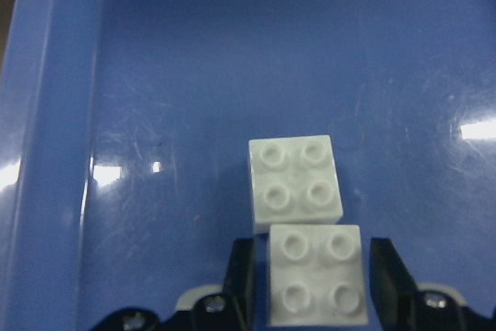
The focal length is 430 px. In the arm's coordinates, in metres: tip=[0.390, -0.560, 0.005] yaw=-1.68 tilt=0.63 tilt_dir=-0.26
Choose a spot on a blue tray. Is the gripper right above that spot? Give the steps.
Blue tray: pixel (261, 27)
Spot straight below the gripper: (313, 266)
Offset right in the picture ≈ -0.020 m
Offset up in the picture ≈ 0.113 m
Picture right, in the arm's axes = (cos(yaw), sin(yaw)) = (cos(-1.68), sin(-1.68)) = (-0.109, -0.994)
Picture up, in the arm's axes = (-sin(yaw), cos(yaw)) = (0.994, -0.109)
Move = offset right × picture right + offset up × picture up = -0.020 × (-0.109, -0.994) + 0.113 × (0.994, -0.109) = (0.115, 0.008) m
Goal = tip + move = (0.390, -0.560) + (0.115, 0.008) = (0.505, -0.552) m
Length of the move = √(0.115² + 0.008²) = 0.115 m
Lined up (within 0.02 m)? 0.115 ≥ 0.02, so no
